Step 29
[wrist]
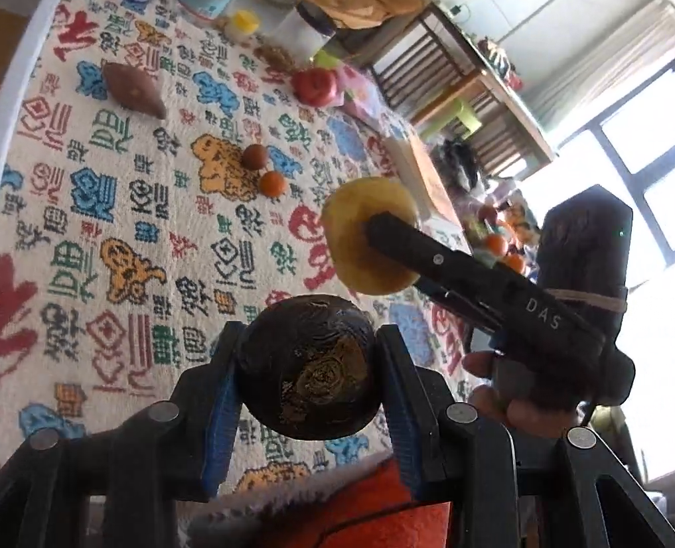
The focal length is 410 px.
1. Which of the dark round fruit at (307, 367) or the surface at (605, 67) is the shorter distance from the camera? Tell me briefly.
Closer: the dark round fruit at (307, 367)
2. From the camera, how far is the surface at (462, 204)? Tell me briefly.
Maybe 1.094 meters.
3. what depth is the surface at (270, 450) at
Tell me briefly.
0.322 meters, roughly.
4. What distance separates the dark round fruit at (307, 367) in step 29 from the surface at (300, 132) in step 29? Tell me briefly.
Around 0.546 meters.
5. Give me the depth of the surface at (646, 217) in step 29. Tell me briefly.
Estimated at 2.675 meters.
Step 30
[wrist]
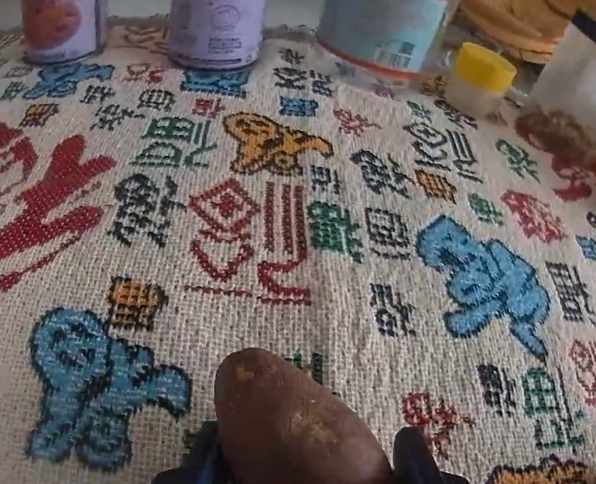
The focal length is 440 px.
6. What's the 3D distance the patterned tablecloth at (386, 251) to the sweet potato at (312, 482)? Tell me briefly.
Straight line: 0.121 meters.
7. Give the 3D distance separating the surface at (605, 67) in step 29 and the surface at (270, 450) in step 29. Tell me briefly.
Best guess: 3.664 meters.
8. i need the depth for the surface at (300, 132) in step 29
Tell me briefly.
About 0.590 meters from the camera.
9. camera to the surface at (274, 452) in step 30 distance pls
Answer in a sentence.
The surface at (274, 452) in step 30 sits about 0.087 meters away.
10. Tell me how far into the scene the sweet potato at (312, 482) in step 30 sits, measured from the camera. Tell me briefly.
Close to 0.084 meters.
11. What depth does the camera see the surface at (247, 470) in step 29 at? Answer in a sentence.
It's 0.297 meters away.
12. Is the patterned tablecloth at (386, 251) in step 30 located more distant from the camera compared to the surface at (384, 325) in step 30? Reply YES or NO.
YES
